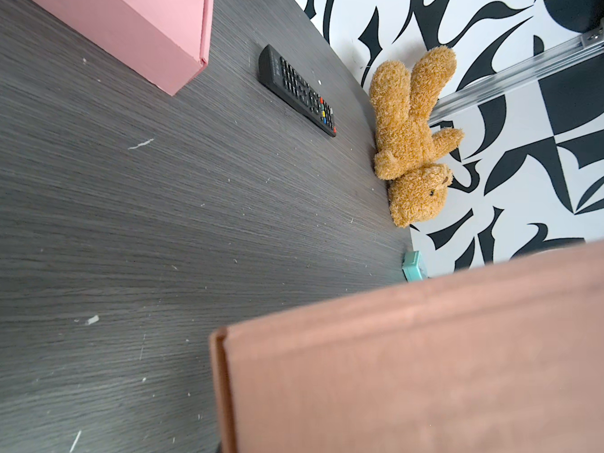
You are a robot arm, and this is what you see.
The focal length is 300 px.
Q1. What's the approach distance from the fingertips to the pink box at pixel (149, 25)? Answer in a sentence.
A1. That'd be 17.2 cm.

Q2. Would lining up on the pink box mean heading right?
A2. no

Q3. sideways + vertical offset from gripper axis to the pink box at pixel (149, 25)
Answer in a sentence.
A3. Move the gripper 7.3 cm to the left and 11.9 cm up.

